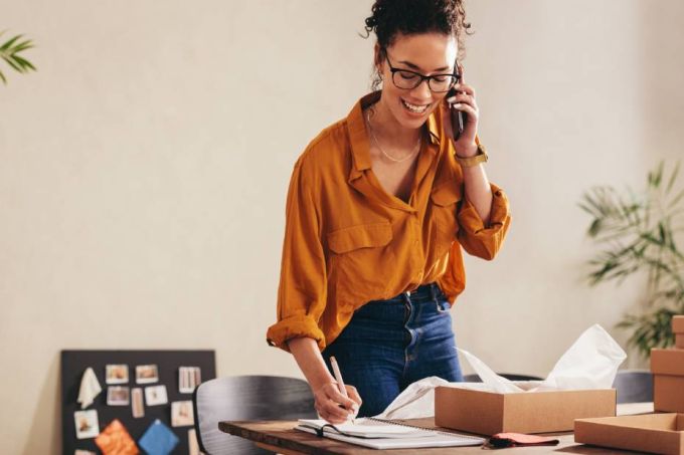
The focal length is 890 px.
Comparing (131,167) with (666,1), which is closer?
(131,167)

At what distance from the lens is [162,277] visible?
3668mm

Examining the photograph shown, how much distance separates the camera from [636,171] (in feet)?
17.3

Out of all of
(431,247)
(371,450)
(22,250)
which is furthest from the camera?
(22,250)

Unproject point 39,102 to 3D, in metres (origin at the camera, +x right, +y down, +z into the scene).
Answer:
(-1.16, -0.48, 3.43)

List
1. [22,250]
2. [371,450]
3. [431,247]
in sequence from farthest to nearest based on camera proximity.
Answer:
[22,250], [431,247], [371,450]

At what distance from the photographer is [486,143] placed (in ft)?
15.3

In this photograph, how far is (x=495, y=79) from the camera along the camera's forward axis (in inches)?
185

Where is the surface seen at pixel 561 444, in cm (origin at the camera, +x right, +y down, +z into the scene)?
(33, 33, 135)

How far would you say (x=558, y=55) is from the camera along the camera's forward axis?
498 centimetres

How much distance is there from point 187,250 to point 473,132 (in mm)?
2133

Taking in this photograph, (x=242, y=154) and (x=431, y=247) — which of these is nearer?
(x=431, y=247)

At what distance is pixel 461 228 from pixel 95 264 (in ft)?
6.49

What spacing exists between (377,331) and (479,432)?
1.57 feet

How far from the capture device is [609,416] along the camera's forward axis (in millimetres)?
1546

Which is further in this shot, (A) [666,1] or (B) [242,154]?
(A) [666,1]

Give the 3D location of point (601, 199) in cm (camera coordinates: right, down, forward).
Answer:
(148, -16, 508)

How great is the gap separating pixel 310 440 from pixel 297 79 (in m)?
2.91

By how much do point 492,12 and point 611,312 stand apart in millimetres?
1830

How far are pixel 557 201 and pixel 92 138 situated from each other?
2593 mm

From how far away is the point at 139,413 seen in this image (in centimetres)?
352

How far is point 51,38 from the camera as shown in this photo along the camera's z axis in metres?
3.47

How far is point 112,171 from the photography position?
11.7 ft
